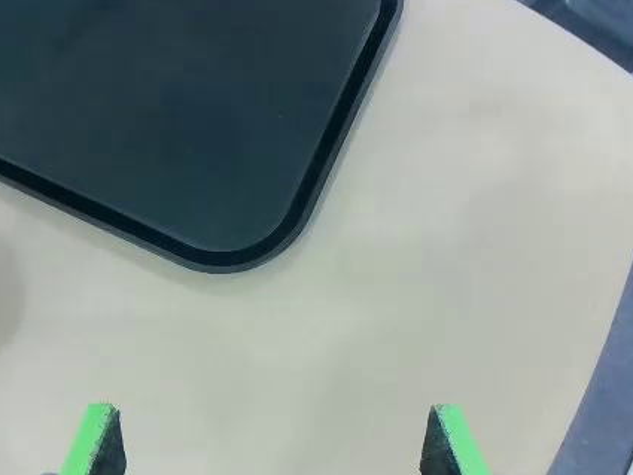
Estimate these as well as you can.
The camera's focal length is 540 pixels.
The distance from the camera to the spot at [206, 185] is 339 millimeters.
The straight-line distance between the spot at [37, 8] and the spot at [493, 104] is 342 millimeters.
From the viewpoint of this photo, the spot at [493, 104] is 367 millimeters away.
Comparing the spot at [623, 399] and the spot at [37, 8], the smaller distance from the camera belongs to the spot at [37, 8].
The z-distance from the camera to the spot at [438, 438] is 122 millimeters.
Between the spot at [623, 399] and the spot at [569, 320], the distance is 1066 millimeters.
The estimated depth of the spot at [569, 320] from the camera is 359 millimeters.
